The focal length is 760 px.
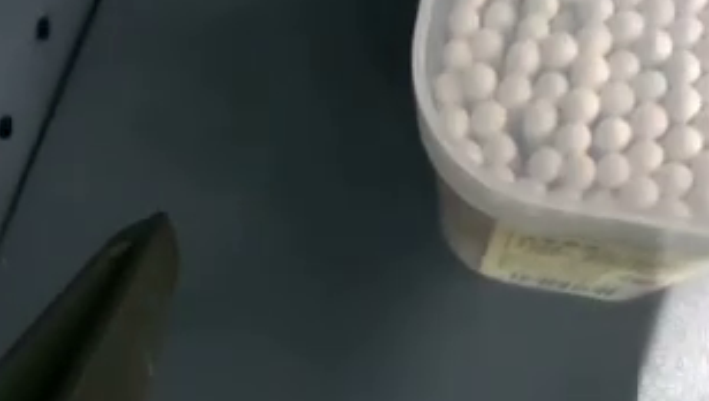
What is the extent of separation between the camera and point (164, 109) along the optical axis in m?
0.189

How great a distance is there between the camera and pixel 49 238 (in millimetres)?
181

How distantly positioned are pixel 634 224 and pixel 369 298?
84 mm

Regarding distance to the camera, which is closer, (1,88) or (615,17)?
(615,17)

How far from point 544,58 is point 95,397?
0.231 feet

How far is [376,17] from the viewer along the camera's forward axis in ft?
0.620

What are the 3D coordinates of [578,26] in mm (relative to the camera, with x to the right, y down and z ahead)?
(30, -23, 100)

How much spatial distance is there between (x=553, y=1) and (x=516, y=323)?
82 mm

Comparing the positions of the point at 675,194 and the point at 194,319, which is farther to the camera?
the point at 194,319

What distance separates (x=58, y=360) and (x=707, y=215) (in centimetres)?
8.2

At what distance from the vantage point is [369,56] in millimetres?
186

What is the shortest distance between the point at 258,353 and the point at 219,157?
0.048 meters

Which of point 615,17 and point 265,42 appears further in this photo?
point 265,42

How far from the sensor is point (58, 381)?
0.295 feet

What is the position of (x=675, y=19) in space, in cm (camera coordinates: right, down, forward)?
(4.2, -2.4, 9.9)

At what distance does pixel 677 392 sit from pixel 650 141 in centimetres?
8.2

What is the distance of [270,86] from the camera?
0.614 ft

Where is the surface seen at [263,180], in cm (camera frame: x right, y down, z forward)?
(-2.1, -0.4, 18.1)

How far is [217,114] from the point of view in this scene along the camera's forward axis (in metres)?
0.187

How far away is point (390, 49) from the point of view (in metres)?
0.186

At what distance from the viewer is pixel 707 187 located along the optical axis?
0.309ft
